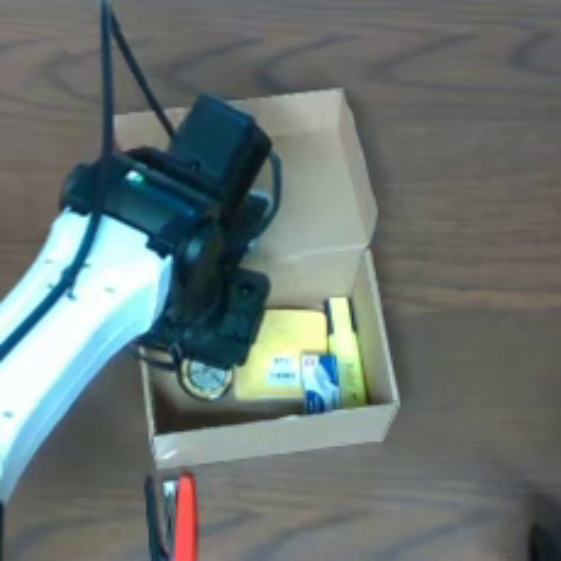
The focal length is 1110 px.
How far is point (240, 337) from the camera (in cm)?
75.5
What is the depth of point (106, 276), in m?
0.550
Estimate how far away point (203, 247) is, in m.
0.598
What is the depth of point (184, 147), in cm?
65.6
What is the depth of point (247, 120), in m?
0.656
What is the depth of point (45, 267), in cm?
54.8
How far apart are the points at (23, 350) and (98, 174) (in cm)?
12.9
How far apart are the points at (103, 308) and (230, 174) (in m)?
0.172
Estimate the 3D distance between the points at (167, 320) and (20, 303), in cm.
19.8
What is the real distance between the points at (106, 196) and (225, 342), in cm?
19.6
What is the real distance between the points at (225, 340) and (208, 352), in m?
0.014
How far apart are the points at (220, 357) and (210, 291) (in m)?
0.061
